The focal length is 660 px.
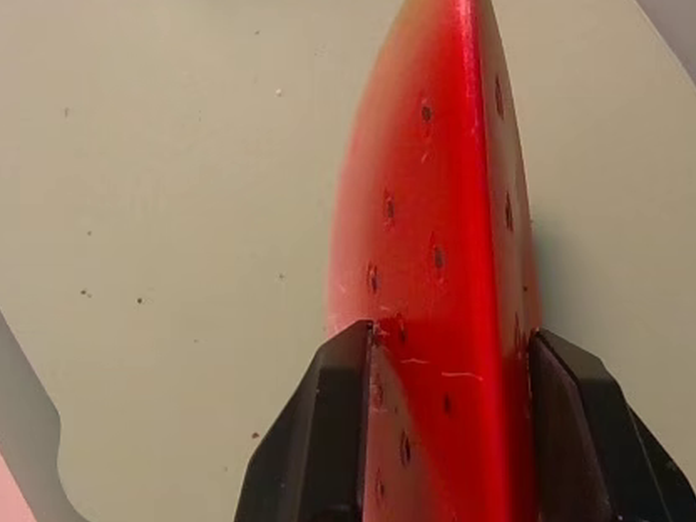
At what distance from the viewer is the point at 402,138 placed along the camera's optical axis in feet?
0.370

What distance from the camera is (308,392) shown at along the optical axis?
9.6 cm

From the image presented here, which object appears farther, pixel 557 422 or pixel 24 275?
pixel 24 275

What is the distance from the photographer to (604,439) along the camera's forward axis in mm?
85

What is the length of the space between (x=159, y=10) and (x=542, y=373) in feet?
0.511

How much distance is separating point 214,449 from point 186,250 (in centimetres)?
5.4

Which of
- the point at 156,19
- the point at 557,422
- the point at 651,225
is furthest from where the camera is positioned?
the point at 156,19

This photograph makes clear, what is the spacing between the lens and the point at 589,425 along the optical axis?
0.284ft

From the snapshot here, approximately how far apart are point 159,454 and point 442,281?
0.111 m

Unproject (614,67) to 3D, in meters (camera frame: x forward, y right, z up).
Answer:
(0.157, 0.064, 0.046)

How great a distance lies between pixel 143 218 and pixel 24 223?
3.9cm

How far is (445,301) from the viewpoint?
0.336 feet

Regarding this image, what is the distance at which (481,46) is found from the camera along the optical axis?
0.095 m

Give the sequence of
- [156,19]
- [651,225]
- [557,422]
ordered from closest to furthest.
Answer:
[557,422]
[651,225]
[156,19]

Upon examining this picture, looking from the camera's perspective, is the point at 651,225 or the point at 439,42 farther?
the point at 651,225

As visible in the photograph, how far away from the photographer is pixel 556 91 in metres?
0.161

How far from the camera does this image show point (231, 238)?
0.181 m

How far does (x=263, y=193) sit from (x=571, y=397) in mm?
110

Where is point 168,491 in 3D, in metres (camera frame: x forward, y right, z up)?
(0.176, -0.048, -0.062)

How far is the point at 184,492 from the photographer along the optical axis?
175 millimetres

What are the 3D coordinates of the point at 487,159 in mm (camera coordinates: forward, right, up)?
(97, 20, 15)

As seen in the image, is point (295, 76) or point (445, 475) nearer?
point (445, 475)

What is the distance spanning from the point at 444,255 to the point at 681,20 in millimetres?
97
